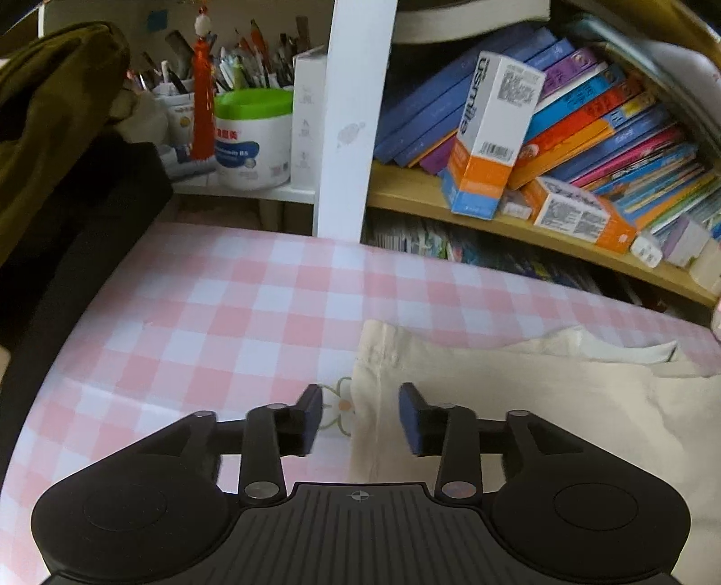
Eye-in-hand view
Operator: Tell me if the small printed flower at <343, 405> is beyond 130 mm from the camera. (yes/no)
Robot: yes
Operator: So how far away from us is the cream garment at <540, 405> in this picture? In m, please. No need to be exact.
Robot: 0.20 m
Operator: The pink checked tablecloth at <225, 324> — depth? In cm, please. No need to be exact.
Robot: 21 cm
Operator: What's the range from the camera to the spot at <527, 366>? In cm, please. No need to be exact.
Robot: 22 cm
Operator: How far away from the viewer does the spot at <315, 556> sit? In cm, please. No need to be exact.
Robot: 4 cm
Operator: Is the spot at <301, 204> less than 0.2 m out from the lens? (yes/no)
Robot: no
